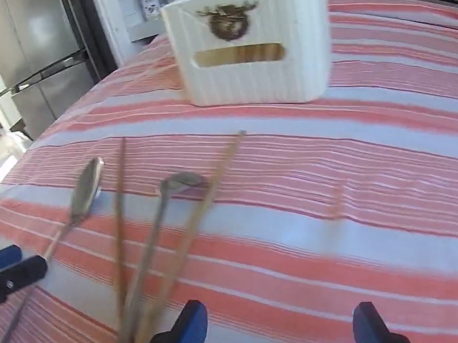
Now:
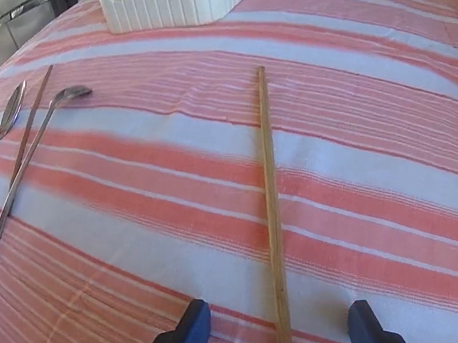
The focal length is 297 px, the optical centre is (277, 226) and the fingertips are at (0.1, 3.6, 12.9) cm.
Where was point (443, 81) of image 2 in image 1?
out of view
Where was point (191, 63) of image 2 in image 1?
[325, 153]
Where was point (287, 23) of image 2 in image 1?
[395, 104]
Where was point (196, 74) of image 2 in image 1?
[339, 167]
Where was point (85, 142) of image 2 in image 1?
[241, 253]
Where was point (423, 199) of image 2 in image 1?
out of view
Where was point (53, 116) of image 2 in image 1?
[167, 209]
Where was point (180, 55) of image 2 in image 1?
[302, 141]
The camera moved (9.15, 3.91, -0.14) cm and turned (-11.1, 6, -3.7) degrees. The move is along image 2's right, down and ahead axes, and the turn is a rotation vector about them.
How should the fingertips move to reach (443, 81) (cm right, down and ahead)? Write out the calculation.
Match in image 1: out of view, so can't triangulate
Estimated depth ≈ 20.1 cm
Right of the camera ≈ 14.1 cm
Down from the camera ≈ -12.4 cm
Offset = (right, down, depth) − fingertips = (14.1, -12.4, 20.1) − (0.1, 3.6, 12.9) = (14.0, -16.0, 7.2) cm
Between the fingers? no
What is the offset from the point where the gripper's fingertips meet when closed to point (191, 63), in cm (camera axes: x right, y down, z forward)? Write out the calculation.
Match in image 1: (325, 153)
Lens distortion: too large to triangulate
Estimated depth ≈ 21.5 cm
Right of the camera ≈ -7.3 cm
Down from the camera ≈ -13.8 cm
Offset = (right, down, depth) − fingertips = (-7.3, -13.8, 21.5) − (0.1, 3.6, 12.9) = (-7.4, -17.4, 8.6) cm
Between the fingers? no
